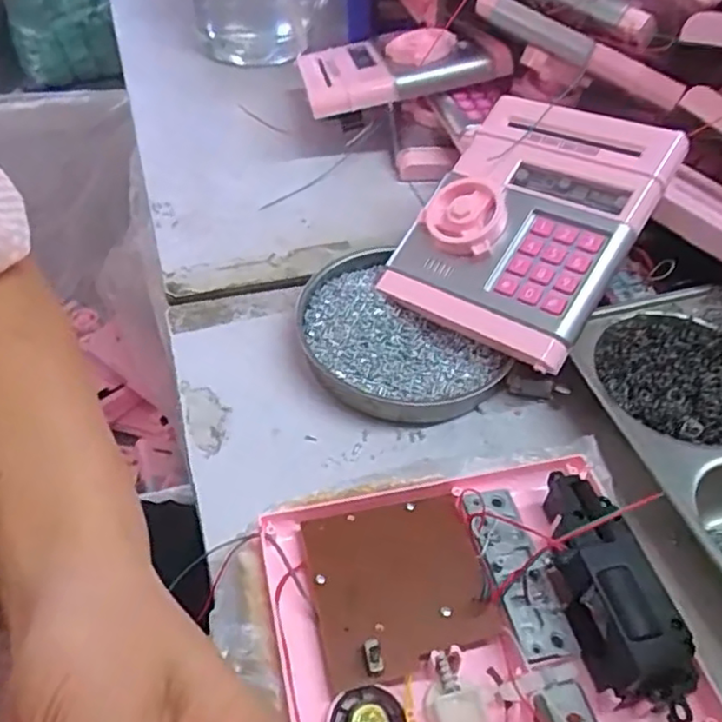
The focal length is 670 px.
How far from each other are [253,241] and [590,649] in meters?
0.347

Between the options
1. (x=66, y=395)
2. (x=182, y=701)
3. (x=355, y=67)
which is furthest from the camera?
(x=355, y=67)

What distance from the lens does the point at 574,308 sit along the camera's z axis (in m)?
0.370

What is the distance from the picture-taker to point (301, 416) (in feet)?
1.282

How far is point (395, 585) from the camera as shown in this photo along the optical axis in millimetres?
284

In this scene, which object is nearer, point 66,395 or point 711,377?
point 66,395

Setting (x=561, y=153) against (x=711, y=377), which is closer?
(x=711, y=377)

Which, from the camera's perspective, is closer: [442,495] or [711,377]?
[442,495]

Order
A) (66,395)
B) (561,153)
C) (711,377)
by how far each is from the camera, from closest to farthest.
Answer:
(66,395) < (711,377) < (561,153)

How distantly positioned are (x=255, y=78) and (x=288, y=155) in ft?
0.464

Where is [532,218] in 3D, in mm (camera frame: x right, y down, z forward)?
(103, -86, 404)

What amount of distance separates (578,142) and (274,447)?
26.4cm

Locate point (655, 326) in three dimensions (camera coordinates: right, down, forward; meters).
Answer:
(0.178, -0.021, 0.404)

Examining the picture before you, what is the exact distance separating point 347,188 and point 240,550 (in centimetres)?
33.1

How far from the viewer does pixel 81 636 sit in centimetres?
18.2

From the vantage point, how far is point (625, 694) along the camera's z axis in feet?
0.817

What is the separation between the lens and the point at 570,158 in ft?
1.355

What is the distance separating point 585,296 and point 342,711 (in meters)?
0.246

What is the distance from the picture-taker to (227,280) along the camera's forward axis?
1.502 feet

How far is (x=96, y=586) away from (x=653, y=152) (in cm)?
37.0

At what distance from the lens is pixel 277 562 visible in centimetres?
29.0

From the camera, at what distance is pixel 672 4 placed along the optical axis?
0.500 metres

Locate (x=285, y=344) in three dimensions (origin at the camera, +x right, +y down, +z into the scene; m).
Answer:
(-0.049, -0.011, 0.432)
